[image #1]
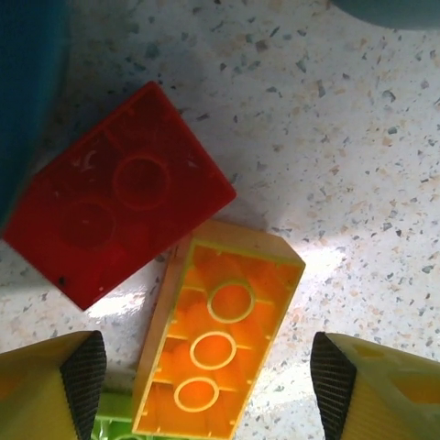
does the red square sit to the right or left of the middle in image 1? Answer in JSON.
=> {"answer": "left"}
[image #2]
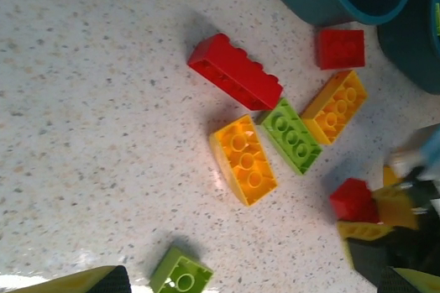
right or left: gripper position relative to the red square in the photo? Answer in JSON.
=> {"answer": "left"}
